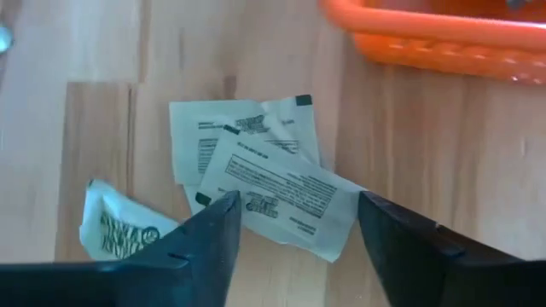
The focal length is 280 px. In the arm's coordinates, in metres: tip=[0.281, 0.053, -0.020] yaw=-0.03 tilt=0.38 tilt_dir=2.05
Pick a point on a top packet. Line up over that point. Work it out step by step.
Top packet: pixel (286, 200)
Spot straight below the gripper: (303, 201)
Error right in the picture ≈ -0.006 m
Error up in the picture ≈ 0.002 m
Picture right, in the arm's axes = (cos(yaw), sin(yaw)) = (cos(-0.03), sin(-0.03)) = (1.000, -0.030)
Picture up, in the arm's axes = (-sin(yaw), cos(yaw)) = (0.030, 1.000)
Move = error right * picture right + error up * picture up = -0.006 * (1.000, -0.030) + 0.002 * (0.030, 1.000) = (-0.006, 0.002) m
Target = tip + move = (0.281, 0.053) + (-0.006, 0.002) = (0.275, 0.055) m
Length of the move = sqrt((-0.006)^2 + 0.002^2) = 0.006 m
Lined up already (within 0.02 m)? 0.006 < 0.02, so yes
